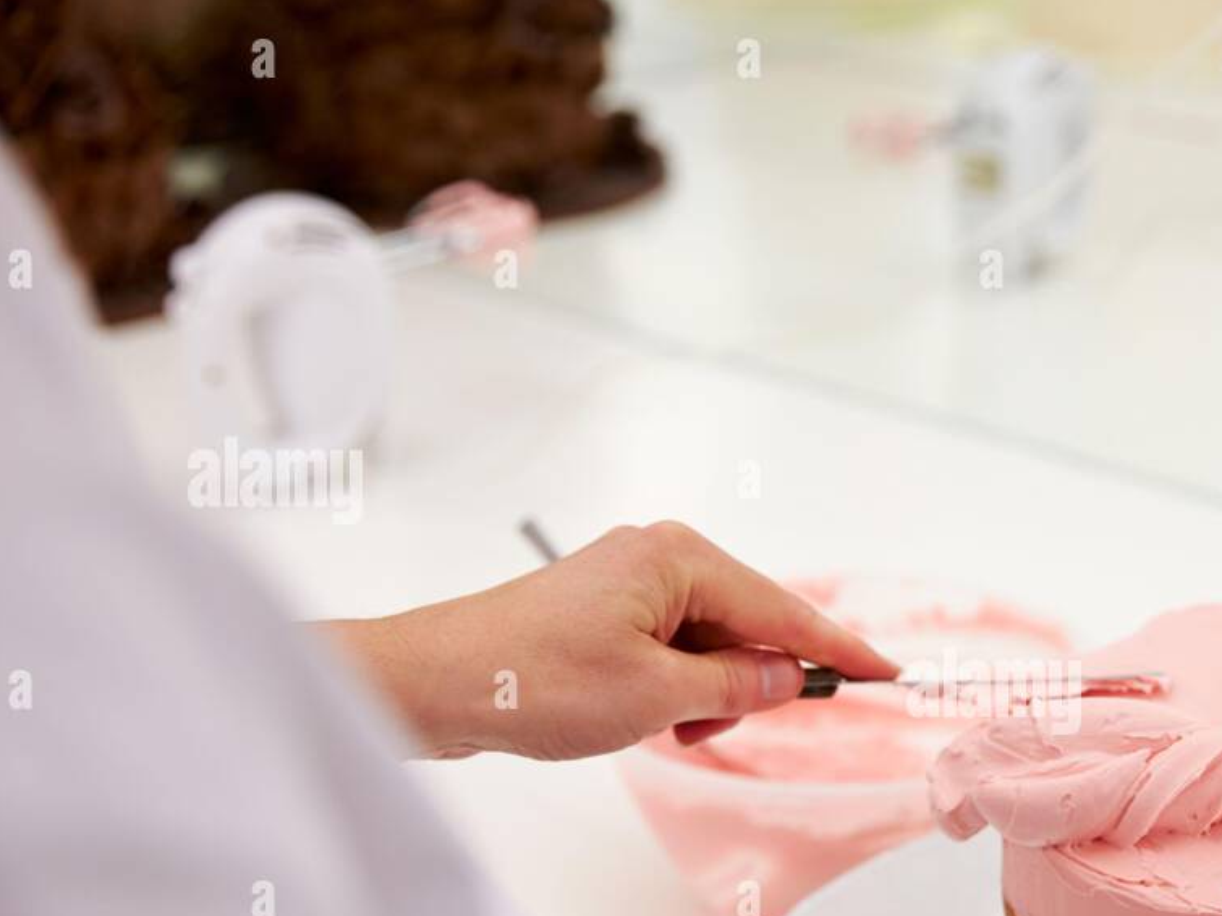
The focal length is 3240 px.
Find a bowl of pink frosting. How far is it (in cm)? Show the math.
Pixel: (826, 754)
Edge pixels: (683, 876), (1002, 602)
Size in the image = √((1002 − 683)² + (876 − 602)²) = 421 px
Physical size ≈ 14.1 cm
Distance from the camera = focal length × physical size ÷ size in the image = 3240 × 14.1 ÷ 421 = 108.5 cm
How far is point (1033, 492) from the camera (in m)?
1.474
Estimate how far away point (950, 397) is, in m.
1.596
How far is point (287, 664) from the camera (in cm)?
61.3
